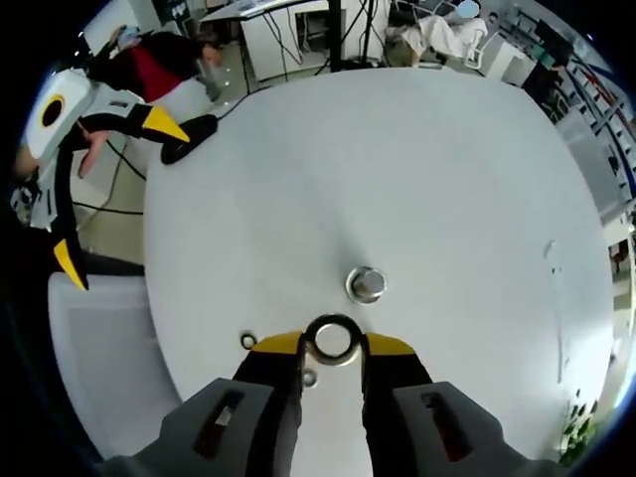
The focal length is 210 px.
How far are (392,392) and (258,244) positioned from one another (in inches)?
7.38

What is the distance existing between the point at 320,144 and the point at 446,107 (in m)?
0.251

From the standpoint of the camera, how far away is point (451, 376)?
0.550ft

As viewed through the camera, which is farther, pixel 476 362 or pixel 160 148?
pixel 160 148

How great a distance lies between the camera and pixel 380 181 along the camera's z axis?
0.229 meters

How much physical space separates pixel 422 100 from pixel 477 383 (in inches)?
16.86

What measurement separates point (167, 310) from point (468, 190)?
41.1 centimetres

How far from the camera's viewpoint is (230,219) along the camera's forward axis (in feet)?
0.727

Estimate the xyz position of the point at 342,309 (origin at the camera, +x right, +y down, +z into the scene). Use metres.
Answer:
(0.017, 0.063, 0.194)

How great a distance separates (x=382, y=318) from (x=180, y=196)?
11.39 inches

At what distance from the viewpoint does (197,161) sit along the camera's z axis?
24.8 cm

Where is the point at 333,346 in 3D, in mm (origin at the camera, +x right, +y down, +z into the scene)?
(8, 98, 184)

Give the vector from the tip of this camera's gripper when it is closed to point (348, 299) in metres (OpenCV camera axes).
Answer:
(0.019, -0.008, 0.071)

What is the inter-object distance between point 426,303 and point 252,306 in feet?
0.577

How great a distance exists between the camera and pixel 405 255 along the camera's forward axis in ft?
0.675

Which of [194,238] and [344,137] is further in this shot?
[344,137]

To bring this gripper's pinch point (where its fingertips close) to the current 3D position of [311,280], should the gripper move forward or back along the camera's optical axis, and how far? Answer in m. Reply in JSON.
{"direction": "forward", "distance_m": 0.076}

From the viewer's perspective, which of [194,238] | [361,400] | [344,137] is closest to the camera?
[361,400]

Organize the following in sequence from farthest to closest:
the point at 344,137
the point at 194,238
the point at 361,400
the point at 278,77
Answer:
the point at 278,77, the point at 344,137, the point at 194,238, the point at 361,400

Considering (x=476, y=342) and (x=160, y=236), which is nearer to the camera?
(x=476, y=342)

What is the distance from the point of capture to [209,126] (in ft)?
0.810

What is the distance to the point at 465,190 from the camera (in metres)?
0.226

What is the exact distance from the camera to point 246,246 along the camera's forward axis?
213 millimetres

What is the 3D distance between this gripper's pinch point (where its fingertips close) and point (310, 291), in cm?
7.7

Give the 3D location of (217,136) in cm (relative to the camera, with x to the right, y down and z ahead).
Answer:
(-16.1, -15.9, 25.8)

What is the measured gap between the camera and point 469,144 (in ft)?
0.816

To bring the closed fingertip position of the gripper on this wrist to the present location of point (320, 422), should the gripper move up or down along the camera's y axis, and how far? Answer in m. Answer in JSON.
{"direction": "down", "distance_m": 0.126}
